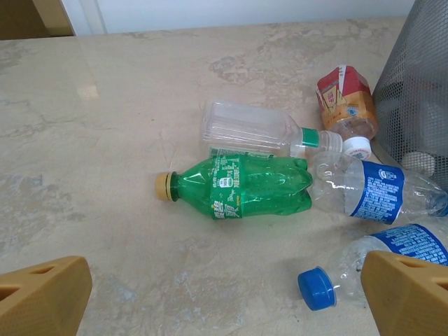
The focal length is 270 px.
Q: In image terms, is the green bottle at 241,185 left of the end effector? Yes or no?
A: no
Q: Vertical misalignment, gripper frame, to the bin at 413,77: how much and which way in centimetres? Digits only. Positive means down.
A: -3.3
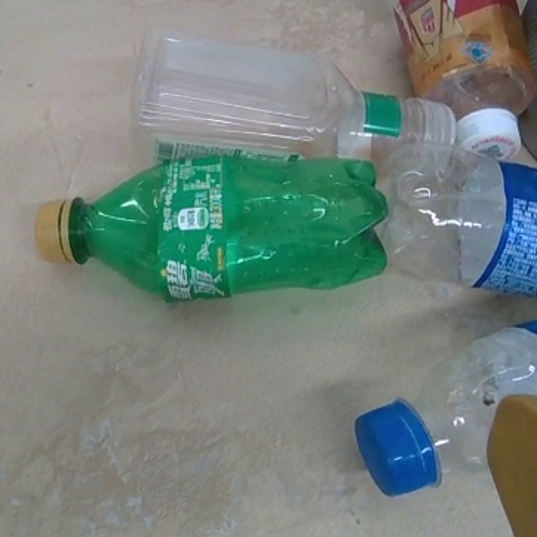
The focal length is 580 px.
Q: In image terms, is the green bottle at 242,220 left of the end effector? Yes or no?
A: no
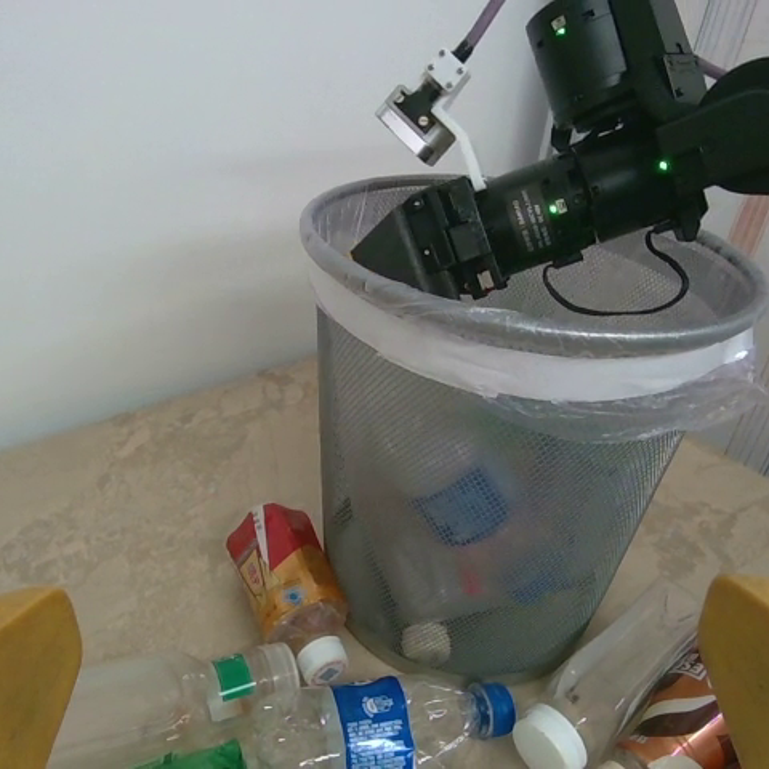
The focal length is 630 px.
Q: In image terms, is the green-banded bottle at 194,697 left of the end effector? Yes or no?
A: yes
